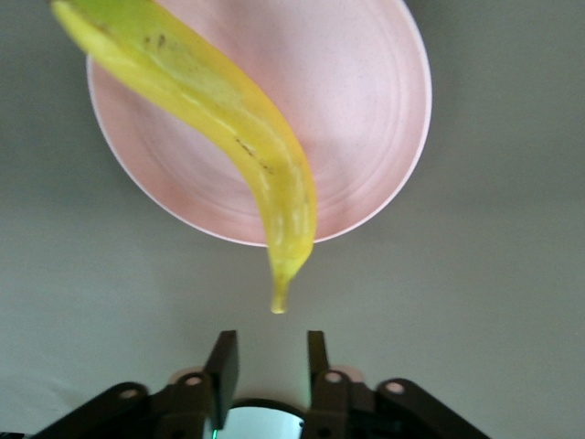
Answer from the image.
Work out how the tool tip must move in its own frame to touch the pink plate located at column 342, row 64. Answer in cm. It's 3.8 centimeters to the right, 14.4 centimeters up and 5.4 centimeters forward.
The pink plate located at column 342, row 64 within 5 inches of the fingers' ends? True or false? False.
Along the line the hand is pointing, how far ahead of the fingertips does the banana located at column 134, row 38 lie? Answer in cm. 0.7 centimeters from the fingertips.
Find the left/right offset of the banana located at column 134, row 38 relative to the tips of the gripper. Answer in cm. Close to 6.0 centimeters to the left.
